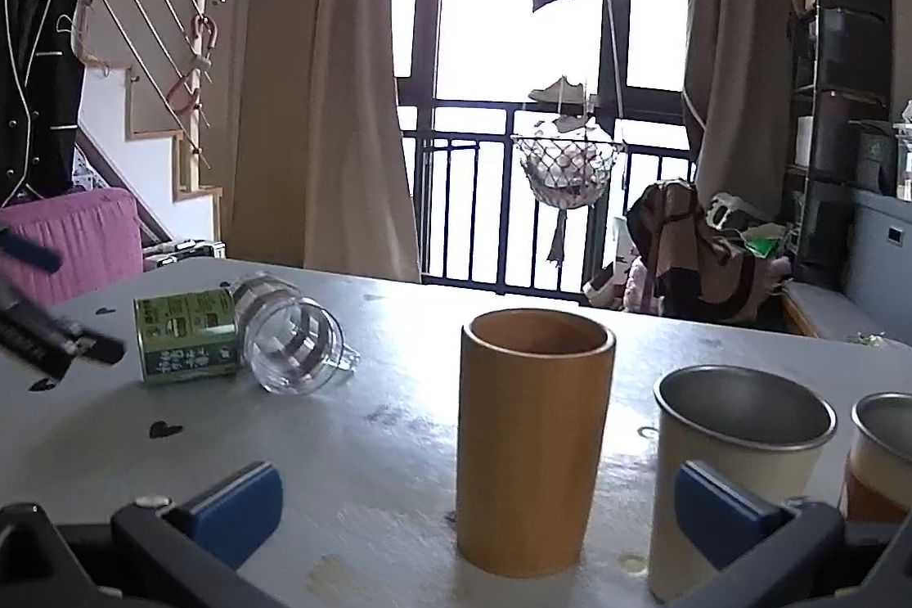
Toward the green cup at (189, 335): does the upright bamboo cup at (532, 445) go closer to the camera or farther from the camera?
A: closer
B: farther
B
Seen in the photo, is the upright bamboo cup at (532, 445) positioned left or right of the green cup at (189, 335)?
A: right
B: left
A
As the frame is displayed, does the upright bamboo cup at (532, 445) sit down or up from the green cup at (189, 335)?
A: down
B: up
A
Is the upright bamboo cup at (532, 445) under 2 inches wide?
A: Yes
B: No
B
